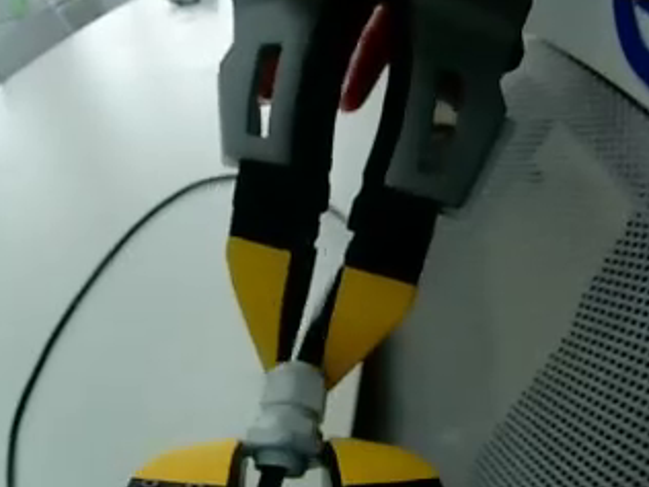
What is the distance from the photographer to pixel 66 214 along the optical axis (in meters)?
0.486

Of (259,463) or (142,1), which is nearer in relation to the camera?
(259,463)

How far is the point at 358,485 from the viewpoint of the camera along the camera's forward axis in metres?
0.083

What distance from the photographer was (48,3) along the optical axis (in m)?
2.007

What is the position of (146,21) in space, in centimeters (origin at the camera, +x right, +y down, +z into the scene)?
(-56.6, -73.3, 121.0)

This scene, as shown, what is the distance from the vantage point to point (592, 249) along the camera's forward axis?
166 mm

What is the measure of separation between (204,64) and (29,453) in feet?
2.475

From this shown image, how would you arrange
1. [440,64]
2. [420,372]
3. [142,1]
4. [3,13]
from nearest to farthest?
[440,64] → [420,372] → [142,1] → [3,13]

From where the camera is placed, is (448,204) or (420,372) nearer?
(448,204)

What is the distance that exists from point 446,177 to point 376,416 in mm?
232

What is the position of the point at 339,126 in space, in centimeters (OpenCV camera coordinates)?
(2.2, -15.6, 56.6)

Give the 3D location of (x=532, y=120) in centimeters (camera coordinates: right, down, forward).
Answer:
(11.3, -6.5, 20.9)

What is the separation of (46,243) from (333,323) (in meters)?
0.470

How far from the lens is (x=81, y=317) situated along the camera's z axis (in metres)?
0.365

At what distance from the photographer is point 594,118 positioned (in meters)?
0.165

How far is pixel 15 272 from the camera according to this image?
417 mm

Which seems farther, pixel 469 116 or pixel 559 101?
pixel 559 101

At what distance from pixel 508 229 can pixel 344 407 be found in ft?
0.541

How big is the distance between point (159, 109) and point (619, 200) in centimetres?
68.1

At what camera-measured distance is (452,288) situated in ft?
0.878

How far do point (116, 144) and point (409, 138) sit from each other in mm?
611

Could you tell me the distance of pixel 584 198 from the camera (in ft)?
0.571

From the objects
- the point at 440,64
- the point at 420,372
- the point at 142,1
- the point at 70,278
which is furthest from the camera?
the point at 142,1
